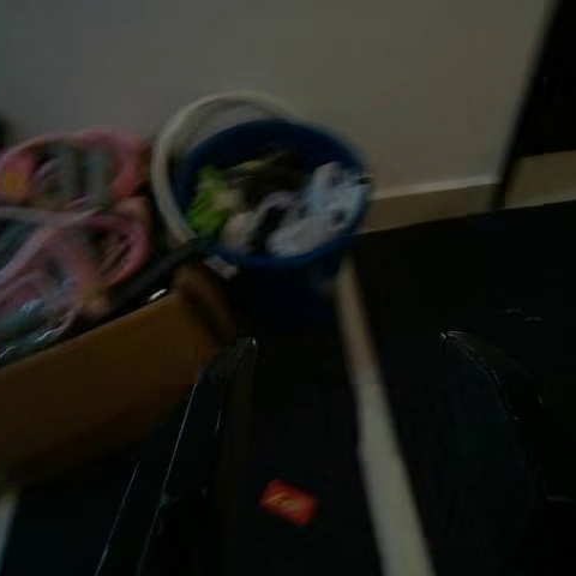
(1) Please tell me how long the small red scrap is.
Solution: 8.5 centimetres
(2) What is the depth value of the small red scrap?
Solution: 76.1 centimetres
